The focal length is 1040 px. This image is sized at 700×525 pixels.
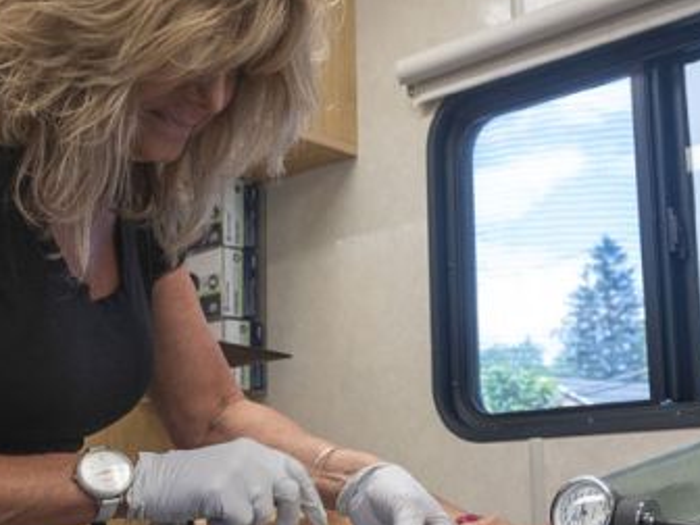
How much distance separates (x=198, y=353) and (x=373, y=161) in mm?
1869

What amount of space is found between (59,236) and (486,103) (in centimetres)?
211

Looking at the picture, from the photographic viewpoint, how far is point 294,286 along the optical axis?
11.2 feet

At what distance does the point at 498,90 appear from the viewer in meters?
2.97

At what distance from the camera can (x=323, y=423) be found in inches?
127

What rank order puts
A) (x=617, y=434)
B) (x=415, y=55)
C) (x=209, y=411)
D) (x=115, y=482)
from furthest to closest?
1. (x=415, y=55)
2. (x=617, y=434)
3. (x=209, y=411)
4. (x=115, y=482)

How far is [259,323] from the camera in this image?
11.3ft

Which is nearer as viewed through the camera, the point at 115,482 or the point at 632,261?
the point at 115,482

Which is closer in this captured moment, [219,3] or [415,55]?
[219,3]

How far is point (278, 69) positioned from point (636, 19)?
5.20 ft

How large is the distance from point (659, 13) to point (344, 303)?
1.28m

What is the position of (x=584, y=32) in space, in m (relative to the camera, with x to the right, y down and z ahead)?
(0.60, -0.59, 2.66)

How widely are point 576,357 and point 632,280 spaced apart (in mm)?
266

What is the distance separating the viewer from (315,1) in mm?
1198

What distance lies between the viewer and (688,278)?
2.56 meters

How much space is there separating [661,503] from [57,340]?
0.59m

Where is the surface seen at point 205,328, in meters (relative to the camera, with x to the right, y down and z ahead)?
(-0.20, 0.09, 1.43)

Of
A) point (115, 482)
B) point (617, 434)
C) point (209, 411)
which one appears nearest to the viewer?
point (115, 482)

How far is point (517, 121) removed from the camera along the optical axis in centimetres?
302

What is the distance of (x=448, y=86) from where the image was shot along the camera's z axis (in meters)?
2.95

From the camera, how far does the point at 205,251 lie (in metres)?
3.46

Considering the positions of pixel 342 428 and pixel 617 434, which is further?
pixel 342 428

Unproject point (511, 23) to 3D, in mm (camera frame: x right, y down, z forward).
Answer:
(427, -630, 2745)
